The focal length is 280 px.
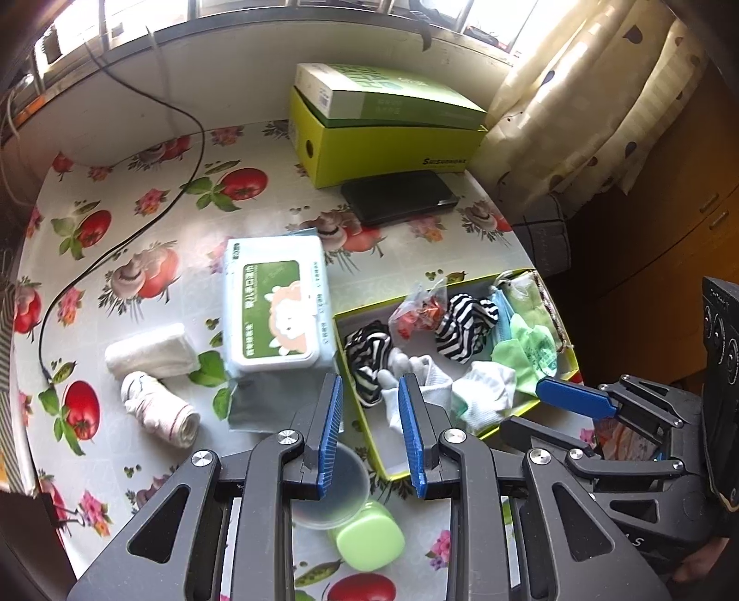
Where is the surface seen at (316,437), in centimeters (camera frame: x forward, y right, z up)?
(8.1, -1.6, -3.9)

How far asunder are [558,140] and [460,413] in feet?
1.618

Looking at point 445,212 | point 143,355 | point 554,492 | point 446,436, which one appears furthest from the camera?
point 445,212

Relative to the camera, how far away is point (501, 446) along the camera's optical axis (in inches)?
10.49

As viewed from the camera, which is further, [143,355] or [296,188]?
[296,188]

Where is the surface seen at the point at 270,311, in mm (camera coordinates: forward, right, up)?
(205, -73, -1)

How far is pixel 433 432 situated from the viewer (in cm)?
8.3

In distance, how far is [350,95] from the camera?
0.780 ft

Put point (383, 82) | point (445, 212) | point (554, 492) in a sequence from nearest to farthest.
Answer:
point (554, 492), point (383, 82), point (445, 212)

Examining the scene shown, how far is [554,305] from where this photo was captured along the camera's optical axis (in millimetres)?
303

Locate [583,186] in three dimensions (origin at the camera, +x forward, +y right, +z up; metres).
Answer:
(0.621, 0.657, 0.377)

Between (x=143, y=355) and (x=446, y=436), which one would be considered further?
(x=143, y=355)

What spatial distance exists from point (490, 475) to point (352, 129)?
0.339 metres

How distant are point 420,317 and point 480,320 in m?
0.069

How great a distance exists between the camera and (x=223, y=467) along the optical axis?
6.9 cm

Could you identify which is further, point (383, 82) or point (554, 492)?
point (383, 82)

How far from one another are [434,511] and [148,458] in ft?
0.947

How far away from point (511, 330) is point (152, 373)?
1.230 feet

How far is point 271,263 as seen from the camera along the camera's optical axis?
224 mm

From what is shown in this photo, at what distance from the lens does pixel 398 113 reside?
282mm

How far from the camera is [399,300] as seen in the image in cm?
27.3

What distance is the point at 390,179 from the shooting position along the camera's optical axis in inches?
14.81

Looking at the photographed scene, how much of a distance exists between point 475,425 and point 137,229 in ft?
1.482
